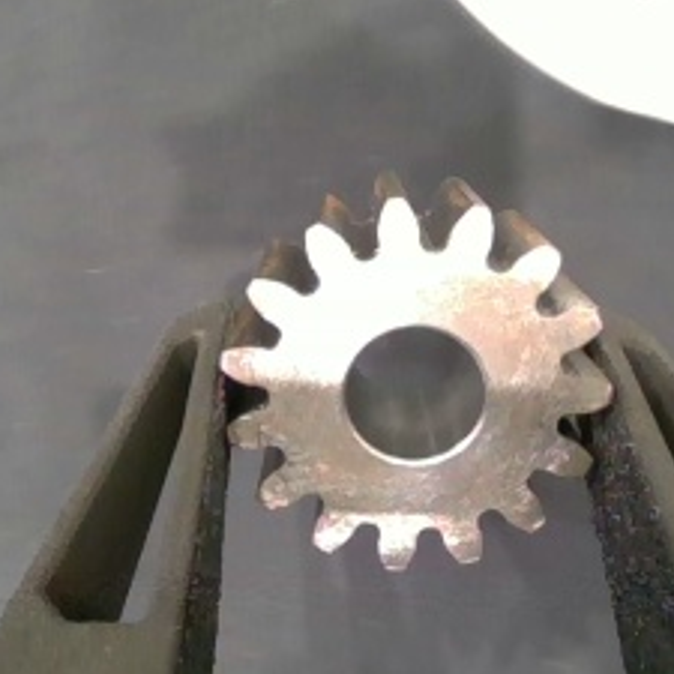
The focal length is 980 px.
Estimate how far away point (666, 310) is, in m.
0.178
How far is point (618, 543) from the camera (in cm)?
9.8
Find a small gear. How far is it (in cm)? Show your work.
Position in the image: (444, 289)
Endpoints: (267, 250), (528, 479)
Size in pixels = sqrt((528 - 267)^2 + (479 - 250)^2) = 347 px
Actual size: about 3.8 cm
Distance = focal length * actual size / size in pixels = 980 * 3.8 / 347 = 10.7 cm
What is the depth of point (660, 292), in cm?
17.7
